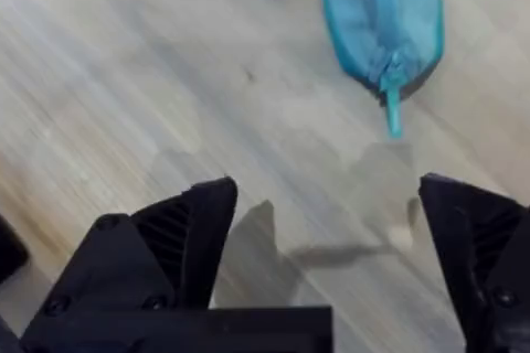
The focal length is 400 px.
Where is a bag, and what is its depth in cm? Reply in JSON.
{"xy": [383, 13], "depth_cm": 22.5}
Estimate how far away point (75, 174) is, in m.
0.286
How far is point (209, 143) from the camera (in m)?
0.291
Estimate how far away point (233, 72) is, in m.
0.300
